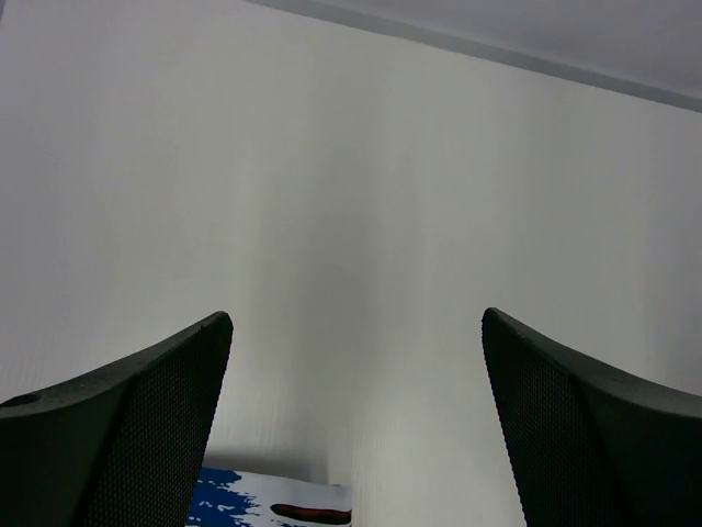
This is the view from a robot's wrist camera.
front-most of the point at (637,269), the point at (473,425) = the point at (473,425)
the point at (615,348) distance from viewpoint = 50.0 centimeters
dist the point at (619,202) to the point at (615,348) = 18.4 centimeters
